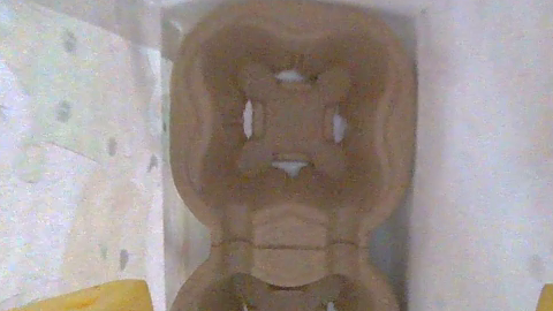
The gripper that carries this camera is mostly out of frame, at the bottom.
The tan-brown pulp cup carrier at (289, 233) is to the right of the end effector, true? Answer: No.
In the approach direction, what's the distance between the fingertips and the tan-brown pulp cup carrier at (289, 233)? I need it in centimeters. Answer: 8.5 cm.
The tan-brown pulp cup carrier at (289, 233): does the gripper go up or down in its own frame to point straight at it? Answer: Down.
